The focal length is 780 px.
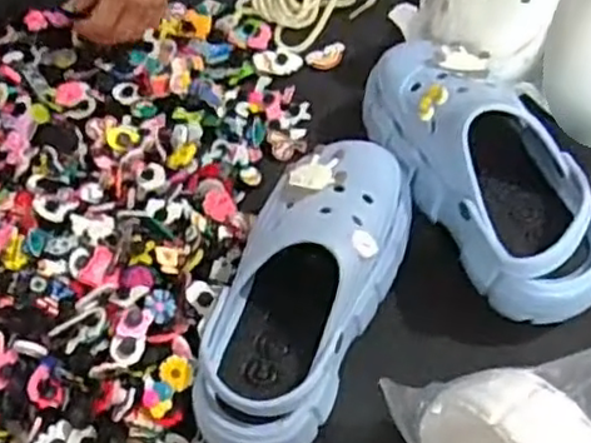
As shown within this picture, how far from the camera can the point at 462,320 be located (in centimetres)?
64.9

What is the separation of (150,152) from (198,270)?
13.0 centimetres

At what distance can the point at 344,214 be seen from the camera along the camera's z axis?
0.574m

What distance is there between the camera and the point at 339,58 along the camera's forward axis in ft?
2.497

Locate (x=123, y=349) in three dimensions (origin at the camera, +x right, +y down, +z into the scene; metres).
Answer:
(-0.125, 0.093, 0.553)

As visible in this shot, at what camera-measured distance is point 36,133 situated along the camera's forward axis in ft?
2.327

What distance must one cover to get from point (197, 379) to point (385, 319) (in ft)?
0.526

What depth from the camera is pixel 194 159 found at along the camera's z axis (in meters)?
0.671

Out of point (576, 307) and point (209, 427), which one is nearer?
point (209, 427)

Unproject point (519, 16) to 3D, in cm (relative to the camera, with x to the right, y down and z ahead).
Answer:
(19.0, -17.3, 68.7)

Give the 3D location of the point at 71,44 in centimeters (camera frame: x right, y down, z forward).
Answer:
(-22.1, -17.3, 77.6)

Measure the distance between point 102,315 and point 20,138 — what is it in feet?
0.788

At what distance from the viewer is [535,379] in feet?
1.687

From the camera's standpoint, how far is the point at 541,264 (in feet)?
1.871

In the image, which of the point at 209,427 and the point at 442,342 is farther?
the point at 442,342

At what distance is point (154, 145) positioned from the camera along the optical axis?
0.679 metres

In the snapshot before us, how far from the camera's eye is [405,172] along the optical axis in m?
0.654

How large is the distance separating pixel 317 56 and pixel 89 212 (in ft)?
0.908

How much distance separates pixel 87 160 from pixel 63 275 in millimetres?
158

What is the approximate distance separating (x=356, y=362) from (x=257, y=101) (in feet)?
0.915
